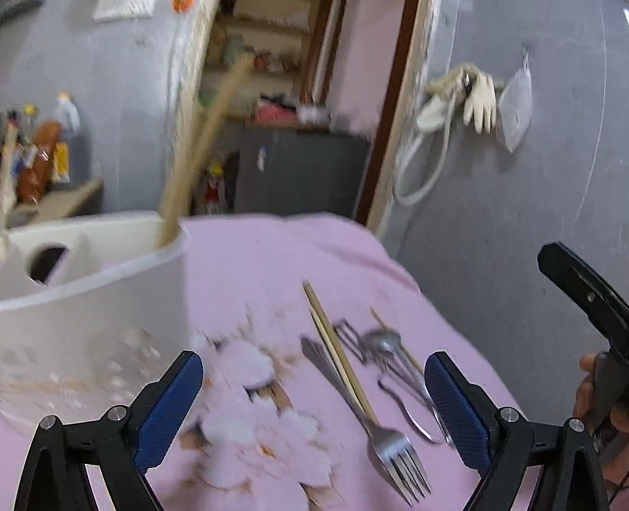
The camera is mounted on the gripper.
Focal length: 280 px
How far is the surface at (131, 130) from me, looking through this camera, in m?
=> 0.561 m
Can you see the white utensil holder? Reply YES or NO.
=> YES
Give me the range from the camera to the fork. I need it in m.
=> 0.168 m
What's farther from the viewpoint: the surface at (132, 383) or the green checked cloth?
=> I can't spot any green checked cloth.
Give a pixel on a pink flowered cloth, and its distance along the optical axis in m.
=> (263, 278), 0.319 m
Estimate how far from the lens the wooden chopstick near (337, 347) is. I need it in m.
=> 0.245 m
